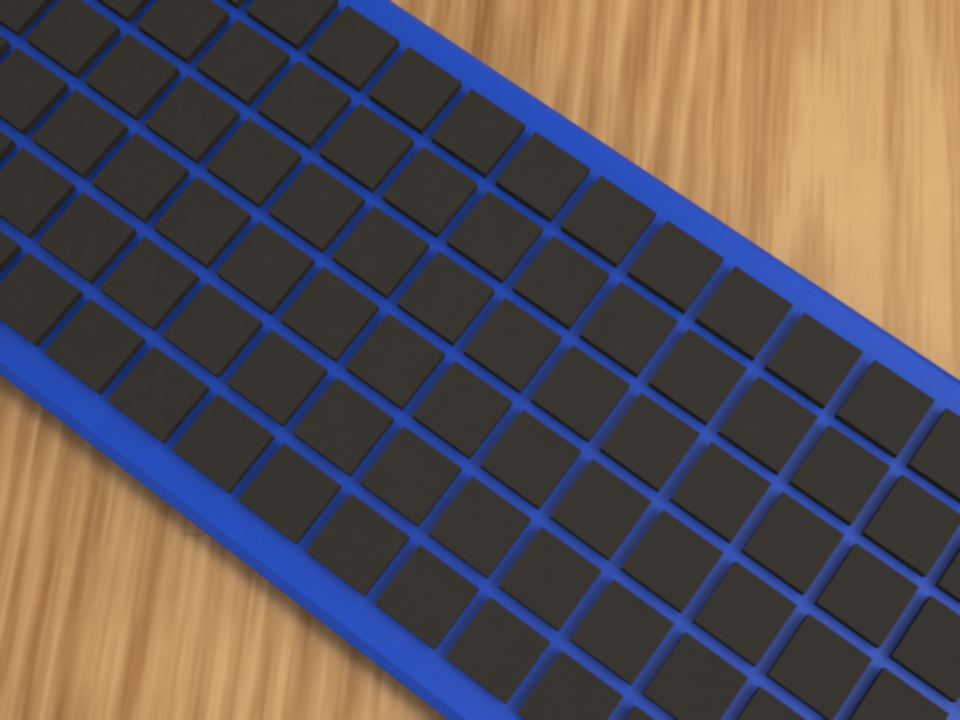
Q: How far apart, point to point, are point [679, 646] and point [700, 103], in centimeters? Answer in JSON.
A: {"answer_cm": 13.9}
Q: What distance is point [700, 103] from the camera at, in centimeters? Answer in JSON.
A: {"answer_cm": 35.8}
Q: Find the distance between point [526, 540] and the camera. I need it in centimeters. Answer in JSON.
A: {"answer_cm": 31.1}
Q: Estimate the camera's range to point [70, 698]. I need it in centimeters. Answer in JSON.
A: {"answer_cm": 31.5}
